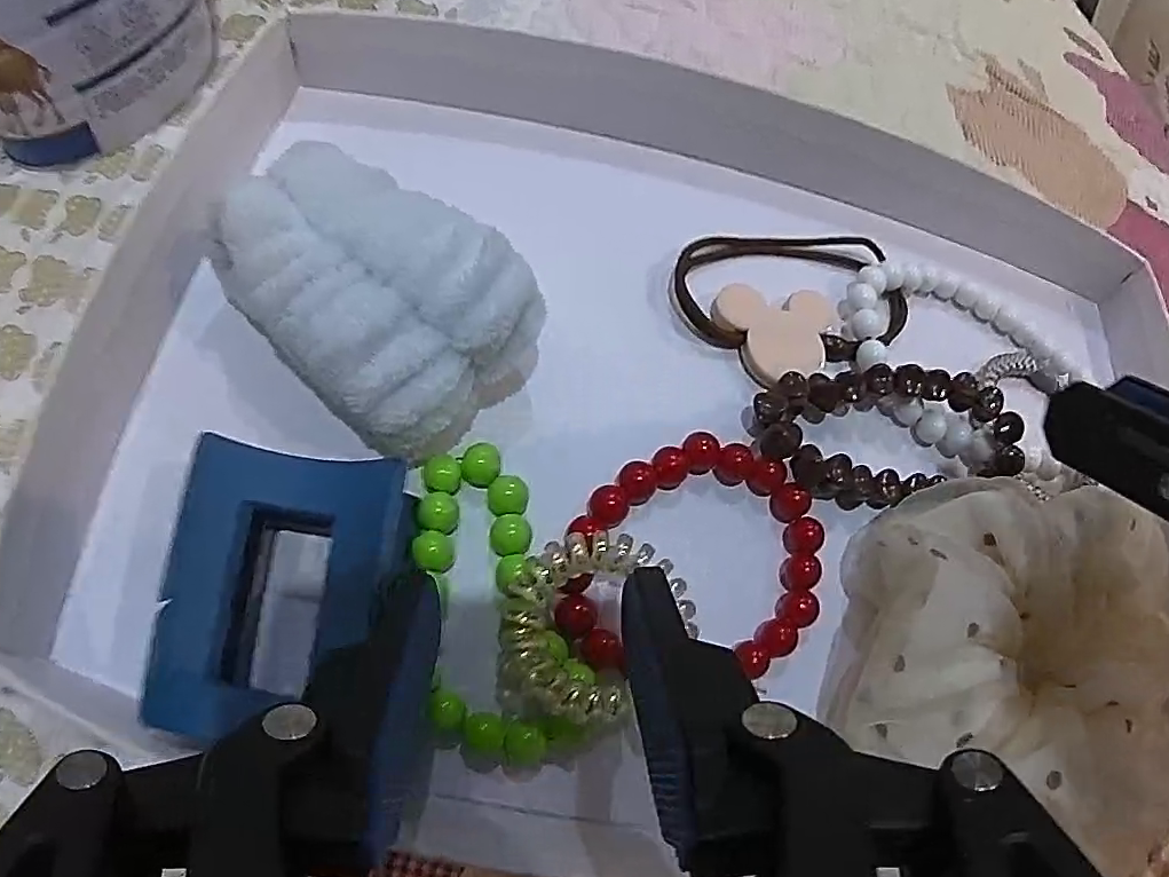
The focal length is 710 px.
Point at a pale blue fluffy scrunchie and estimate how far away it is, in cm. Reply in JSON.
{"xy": [395, 303], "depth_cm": 14.6}
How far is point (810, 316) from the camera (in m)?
0.192
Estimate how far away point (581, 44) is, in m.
0.196
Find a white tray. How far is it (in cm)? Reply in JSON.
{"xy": [478, 117], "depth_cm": 22.1}
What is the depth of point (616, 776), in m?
0.144
